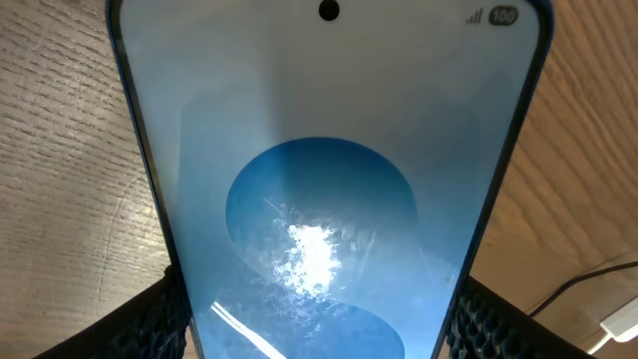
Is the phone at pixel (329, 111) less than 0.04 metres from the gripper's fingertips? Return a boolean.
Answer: false
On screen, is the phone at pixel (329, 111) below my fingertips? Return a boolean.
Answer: false
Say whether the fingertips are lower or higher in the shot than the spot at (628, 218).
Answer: lower
